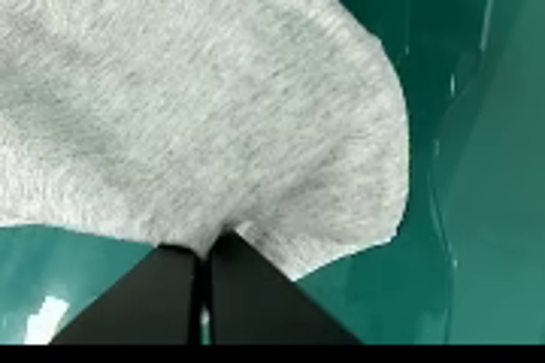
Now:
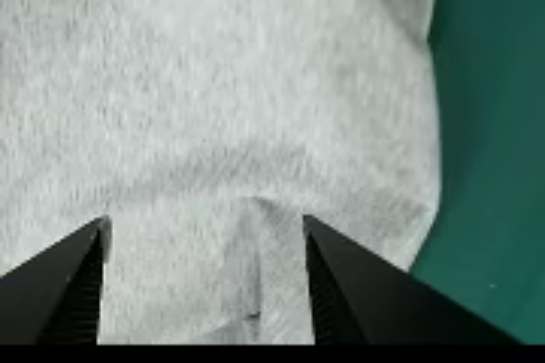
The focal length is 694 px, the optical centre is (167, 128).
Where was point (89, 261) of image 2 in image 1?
on the gripper
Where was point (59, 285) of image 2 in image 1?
on the gripper
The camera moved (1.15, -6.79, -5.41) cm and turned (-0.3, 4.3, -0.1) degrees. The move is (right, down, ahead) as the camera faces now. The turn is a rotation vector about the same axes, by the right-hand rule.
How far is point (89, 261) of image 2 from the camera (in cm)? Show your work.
Same point in image 1: it moves with the camera, so can't triangulate
Depth by eye ≈ 14.7 cm
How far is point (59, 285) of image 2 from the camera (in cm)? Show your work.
Same point in image 1: it moves with the camera, so can't triangulate
Depth by eye ≈ 12.9 cm
